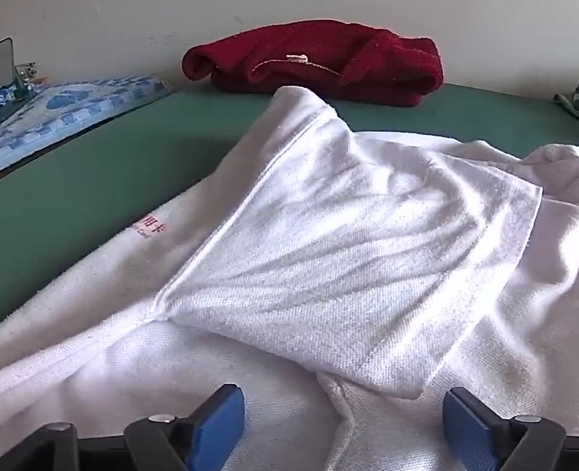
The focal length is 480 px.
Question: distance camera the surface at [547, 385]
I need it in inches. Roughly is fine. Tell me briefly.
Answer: Maybe 6 inches.

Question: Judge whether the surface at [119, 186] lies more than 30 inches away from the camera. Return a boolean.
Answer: False

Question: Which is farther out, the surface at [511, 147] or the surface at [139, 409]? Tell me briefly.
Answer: The surface at [511, 147] is more distant.

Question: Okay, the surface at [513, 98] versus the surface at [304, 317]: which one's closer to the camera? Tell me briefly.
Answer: It looks like the surface at [304, 317] is nearer.

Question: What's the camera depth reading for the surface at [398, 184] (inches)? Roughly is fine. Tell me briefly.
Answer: Around 10 inches.

